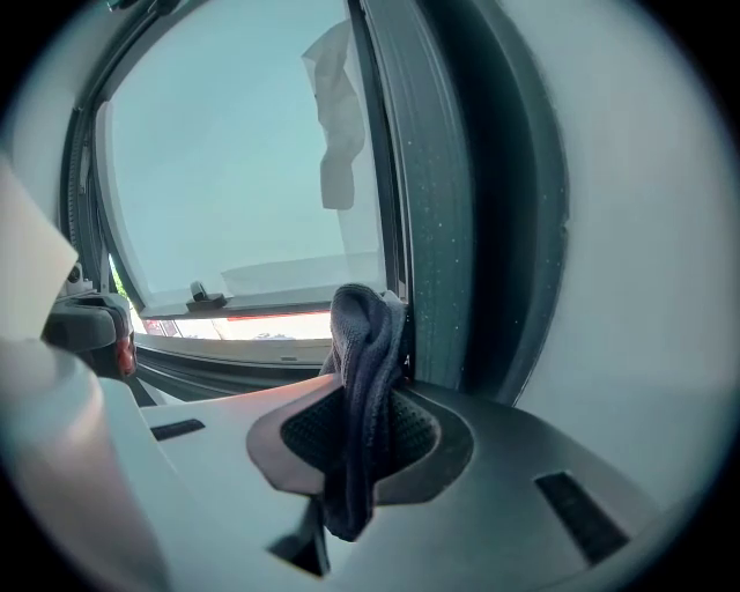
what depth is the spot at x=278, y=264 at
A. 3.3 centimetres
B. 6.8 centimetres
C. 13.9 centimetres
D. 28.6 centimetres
D. 28.6 centimetres

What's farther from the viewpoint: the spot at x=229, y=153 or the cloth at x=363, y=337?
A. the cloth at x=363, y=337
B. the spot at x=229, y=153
B. the spot at x=229, y=153

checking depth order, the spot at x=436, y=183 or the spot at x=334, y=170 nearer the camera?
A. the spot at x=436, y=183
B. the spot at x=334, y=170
A. the spot at x=436, y=183

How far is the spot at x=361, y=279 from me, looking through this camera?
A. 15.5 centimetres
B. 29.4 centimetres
B. 29.4 centimetres

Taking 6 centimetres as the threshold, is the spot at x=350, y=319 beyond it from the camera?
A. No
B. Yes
B. Yes

